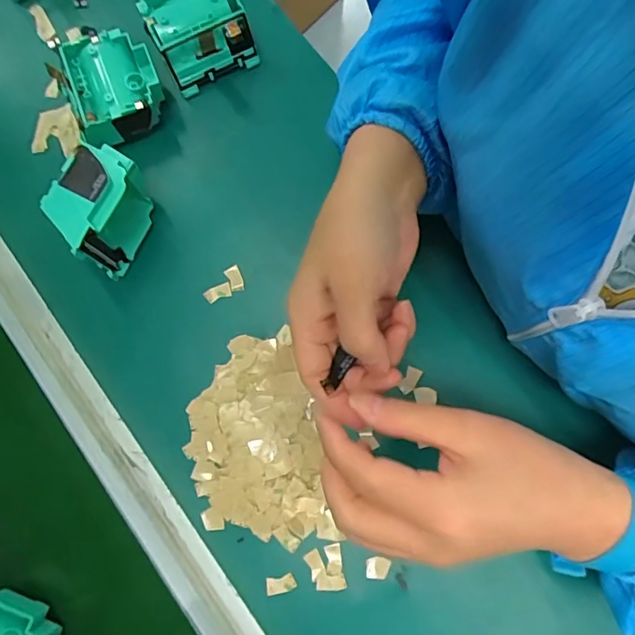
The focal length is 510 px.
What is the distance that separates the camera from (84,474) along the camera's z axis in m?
0.378

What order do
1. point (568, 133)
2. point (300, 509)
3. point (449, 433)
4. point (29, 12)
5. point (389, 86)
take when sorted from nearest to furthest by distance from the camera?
point (568, 133) → point (449, 433) → point (389, 86) → point (300, 509) → point (29, 12)

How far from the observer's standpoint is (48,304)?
391 millimetres

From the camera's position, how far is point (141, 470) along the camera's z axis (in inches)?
14.68

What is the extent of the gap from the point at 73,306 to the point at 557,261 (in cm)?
33.5

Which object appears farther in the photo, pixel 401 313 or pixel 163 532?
pixel 163 532

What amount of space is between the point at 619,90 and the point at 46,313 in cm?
38.6

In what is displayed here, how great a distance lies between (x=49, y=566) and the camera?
1.181ft

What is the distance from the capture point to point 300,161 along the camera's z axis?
41.9cm

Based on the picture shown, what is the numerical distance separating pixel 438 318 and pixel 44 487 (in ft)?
1.023

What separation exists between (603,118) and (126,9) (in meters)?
0.361

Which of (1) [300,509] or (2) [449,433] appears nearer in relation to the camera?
(2) [449,433]

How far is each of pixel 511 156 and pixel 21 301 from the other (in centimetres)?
36.0

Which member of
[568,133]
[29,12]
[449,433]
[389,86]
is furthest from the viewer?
[29,12]

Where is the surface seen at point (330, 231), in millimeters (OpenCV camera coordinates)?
(7, -46, 275)

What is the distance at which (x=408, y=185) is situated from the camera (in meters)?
0.301

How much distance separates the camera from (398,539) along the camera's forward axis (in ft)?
0.788

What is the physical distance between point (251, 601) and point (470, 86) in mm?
352

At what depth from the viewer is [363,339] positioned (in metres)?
0.272

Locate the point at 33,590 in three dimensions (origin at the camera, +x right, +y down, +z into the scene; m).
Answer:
(-0.196, 0.189, 0.354)

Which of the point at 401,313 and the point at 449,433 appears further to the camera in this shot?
the point at 401,313

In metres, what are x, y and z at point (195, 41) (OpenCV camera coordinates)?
(-0.093, -0.210, 0.389)

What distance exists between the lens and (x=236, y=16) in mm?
389
